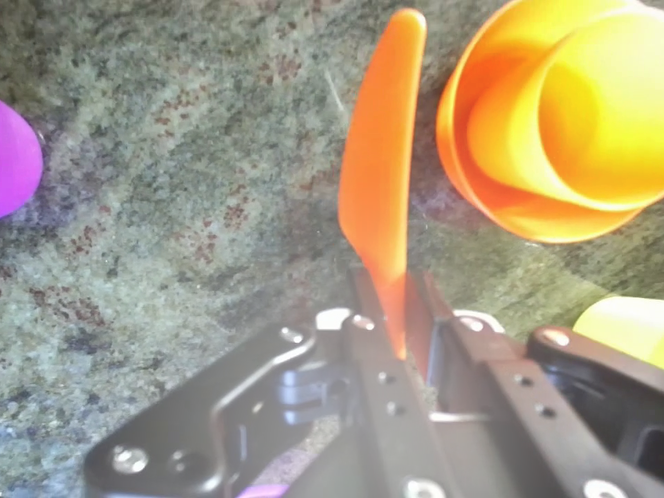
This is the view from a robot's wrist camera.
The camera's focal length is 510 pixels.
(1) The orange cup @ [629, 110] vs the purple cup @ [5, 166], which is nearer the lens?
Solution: the purple cup
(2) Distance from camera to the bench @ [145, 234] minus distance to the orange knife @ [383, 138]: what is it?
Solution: 103 mm
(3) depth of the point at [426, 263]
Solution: 294 mm
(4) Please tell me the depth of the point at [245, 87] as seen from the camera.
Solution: 262 mm
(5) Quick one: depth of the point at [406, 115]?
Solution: 154 mm
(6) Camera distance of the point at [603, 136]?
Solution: 270 mm
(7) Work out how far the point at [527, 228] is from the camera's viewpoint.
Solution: 257 mm
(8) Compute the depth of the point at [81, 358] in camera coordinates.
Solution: 263 mm
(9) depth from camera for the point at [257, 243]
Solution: 273 mm
